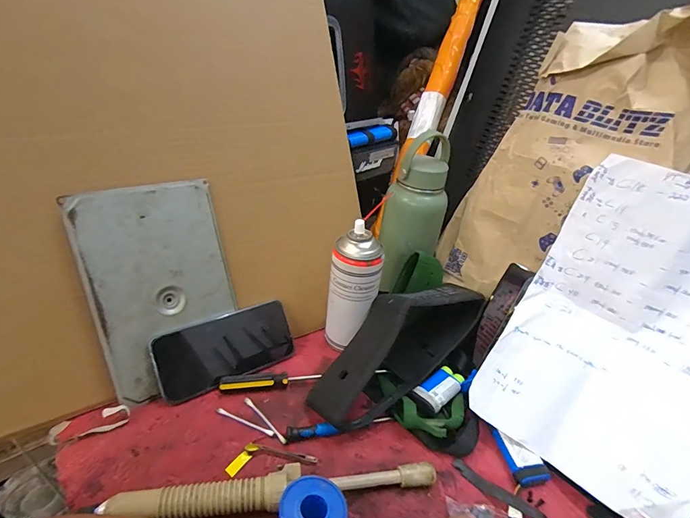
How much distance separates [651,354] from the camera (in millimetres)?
397

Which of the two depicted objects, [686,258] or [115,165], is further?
[115,165]

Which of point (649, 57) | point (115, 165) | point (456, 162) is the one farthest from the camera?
point (456, 162)

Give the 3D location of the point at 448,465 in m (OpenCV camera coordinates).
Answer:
(0.110, 0.221, 0.406)

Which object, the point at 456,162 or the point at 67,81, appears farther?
the point at 456,162

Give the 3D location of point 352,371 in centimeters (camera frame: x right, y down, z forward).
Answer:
(0.9, 13.0, 43.5)

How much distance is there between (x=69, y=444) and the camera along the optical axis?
373mm

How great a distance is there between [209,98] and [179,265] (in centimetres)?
21.0

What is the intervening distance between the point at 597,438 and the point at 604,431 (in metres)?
0.011

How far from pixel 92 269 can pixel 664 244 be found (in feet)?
1.922

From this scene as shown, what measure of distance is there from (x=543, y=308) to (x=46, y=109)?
54.3cm

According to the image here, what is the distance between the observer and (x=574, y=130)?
0.444m

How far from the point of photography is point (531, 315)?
446mm

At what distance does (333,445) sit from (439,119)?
1.968ft

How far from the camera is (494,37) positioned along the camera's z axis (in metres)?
0.612

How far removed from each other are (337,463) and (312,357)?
15.0cm

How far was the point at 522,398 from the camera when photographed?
1.401 feet

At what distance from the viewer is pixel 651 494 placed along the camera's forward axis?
0.356m

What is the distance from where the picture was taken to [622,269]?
1.353ft

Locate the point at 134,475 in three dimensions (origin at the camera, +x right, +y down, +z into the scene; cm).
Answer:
(-20.1, 20.7, 35.7)

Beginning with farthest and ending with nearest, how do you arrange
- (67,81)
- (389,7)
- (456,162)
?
1. (389,7)
2. (456,162)
3. (67,81)

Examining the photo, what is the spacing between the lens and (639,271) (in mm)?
404

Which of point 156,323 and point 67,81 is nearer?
point 67,81
